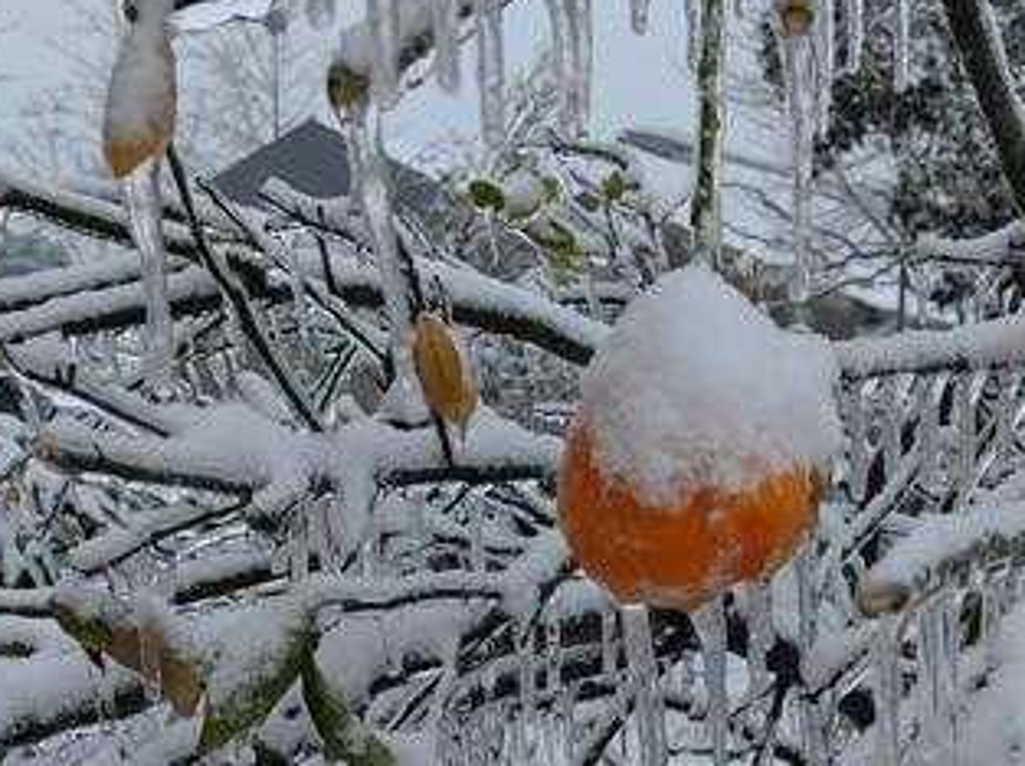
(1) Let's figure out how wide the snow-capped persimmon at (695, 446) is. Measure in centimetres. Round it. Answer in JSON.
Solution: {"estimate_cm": 7}
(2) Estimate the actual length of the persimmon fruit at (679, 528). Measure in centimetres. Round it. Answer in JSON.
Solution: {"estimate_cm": 7}
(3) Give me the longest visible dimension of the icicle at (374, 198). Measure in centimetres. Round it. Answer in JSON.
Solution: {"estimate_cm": 8}
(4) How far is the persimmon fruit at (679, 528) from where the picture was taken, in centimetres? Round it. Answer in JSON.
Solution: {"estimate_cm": 75}
